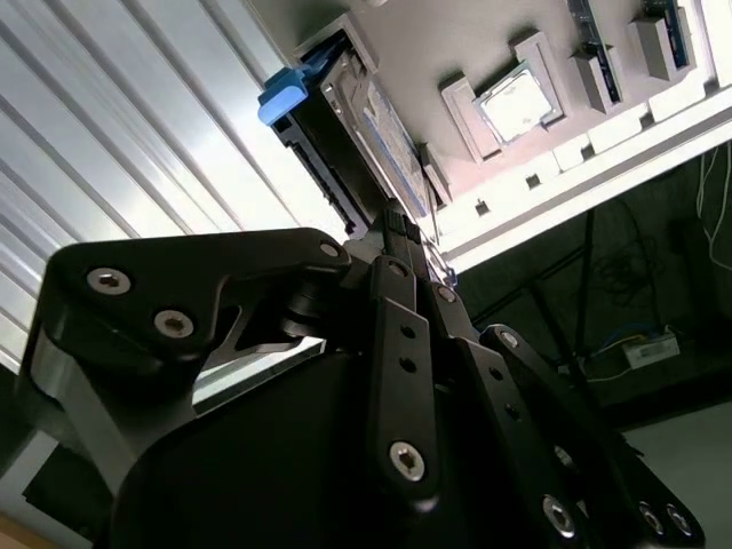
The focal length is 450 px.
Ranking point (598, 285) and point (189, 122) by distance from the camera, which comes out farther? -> point (598, 285)
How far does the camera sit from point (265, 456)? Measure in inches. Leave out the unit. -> 2.5
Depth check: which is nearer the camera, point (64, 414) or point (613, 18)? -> point (64, 414)
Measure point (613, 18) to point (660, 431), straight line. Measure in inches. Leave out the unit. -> 69.5
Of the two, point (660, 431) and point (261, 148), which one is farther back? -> point (660, 431)
